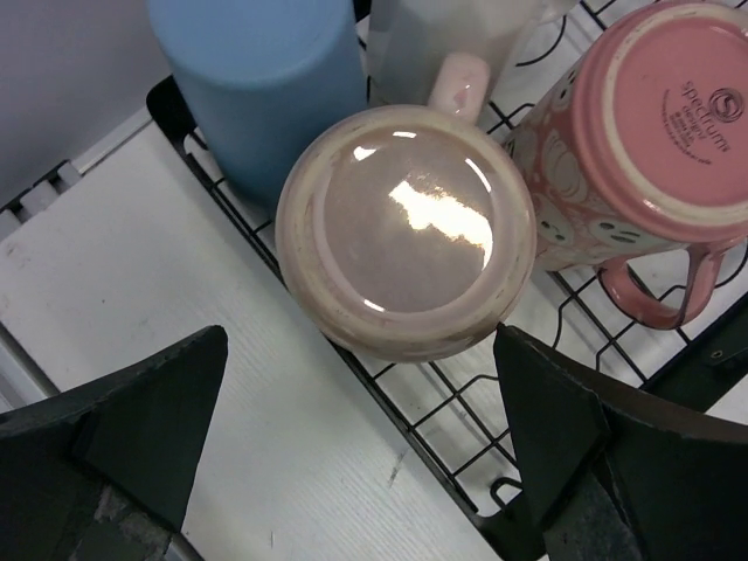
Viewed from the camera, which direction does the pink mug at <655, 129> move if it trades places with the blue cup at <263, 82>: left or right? Left
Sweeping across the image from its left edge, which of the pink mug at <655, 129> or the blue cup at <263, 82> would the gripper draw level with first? The blue cup
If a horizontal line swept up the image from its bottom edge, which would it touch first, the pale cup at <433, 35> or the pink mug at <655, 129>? The pink mug
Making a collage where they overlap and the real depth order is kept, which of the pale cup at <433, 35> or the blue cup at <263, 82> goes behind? The pale cup
